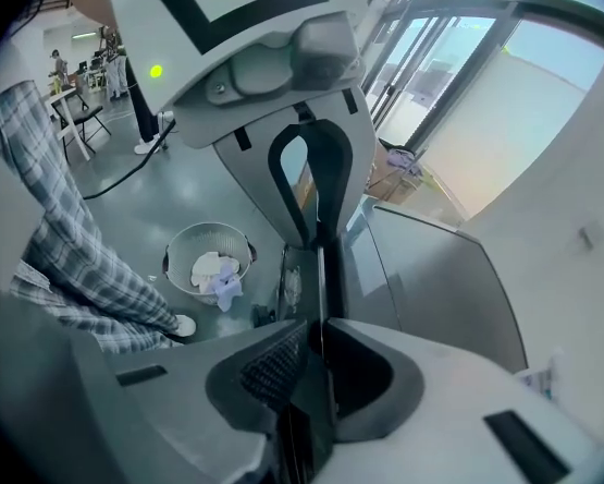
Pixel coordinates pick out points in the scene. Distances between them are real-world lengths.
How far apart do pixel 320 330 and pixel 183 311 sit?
0.896m

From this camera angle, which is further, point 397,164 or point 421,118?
point 421,118

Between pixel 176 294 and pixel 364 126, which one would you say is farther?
pixel 176 294

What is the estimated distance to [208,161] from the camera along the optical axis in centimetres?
131.1

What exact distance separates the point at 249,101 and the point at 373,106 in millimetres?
2587

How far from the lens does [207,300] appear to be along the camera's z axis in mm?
681

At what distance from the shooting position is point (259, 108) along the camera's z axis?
8.1cm

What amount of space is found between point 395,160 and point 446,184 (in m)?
0.493

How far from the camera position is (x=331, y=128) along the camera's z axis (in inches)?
4.01

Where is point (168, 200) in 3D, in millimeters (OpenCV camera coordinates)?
(-967, -296, 1009)

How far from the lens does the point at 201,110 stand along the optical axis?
73 mm

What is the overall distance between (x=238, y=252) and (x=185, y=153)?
1.265 m

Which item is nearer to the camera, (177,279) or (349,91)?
(349,91)

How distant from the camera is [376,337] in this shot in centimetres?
7.4

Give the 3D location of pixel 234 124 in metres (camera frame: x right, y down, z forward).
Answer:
(-0.041, -0.069, 0.083)

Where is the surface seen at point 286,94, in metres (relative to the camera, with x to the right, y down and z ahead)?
(-0.011, -0.088, 0.080)

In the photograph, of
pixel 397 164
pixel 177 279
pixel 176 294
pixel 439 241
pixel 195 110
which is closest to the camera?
pixel 195 110

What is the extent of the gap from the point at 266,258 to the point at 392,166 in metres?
0.995

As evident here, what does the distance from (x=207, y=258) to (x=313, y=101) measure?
2.914ft

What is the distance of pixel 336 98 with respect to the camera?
0.286 feet

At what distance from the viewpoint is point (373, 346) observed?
6.6 centimetres

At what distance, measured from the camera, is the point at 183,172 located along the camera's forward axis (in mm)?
1171

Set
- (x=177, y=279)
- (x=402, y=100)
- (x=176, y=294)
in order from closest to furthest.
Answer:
(x=177, y=279)
(x=176, y=294)
(x=402, y=100)
